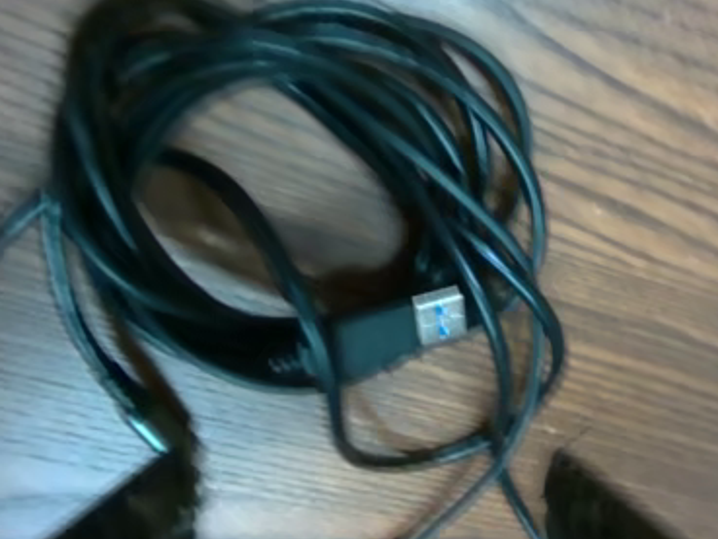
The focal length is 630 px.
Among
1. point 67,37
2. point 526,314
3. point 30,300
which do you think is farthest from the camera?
point 526,314

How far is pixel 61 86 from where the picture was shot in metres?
0.151

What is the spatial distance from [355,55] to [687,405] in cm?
16.7

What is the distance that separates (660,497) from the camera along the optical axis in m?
0.232

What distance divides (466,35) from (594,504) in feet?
0.409

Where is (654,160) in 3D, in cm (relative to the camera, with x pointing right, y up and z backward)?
(8.8, 3.2, -18.3)

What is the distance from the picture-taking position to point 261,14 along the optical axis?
15.0 cm

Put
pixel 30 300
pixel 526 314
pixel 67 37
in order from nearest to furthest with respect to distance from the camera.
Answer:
1. pixel 67 37
2. pixel 30 300
3. pixel 526 314

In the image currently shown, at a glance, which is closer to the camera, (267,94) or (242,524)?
(267,94)

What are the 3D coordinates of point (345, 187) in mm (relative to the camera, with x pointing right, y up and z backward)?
(-4, 22, -171)

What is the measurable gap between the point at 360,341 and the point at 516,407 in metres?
0.070

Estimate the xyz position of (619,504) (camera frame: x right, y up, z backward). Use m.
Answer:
(0.031, -0.028, -0.074)

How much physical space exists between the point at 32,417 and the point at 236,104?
0.105 metres

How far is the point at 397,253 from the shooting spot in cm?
18.0

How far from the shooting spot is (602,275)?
19.4 centimetres

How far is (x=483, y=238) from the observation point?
16.7 cm

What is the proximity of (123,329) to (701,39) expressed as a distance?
180mm

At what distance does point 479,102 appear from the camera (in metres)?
0.161

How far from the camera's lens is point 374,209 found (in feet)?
0.572

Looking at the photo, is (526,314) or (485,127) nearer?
(485,127)

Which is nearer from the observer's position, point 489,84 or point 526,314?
point 489,84

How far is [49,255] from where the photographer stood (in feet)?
0.535

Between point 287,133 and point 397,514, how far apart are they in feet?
0.433
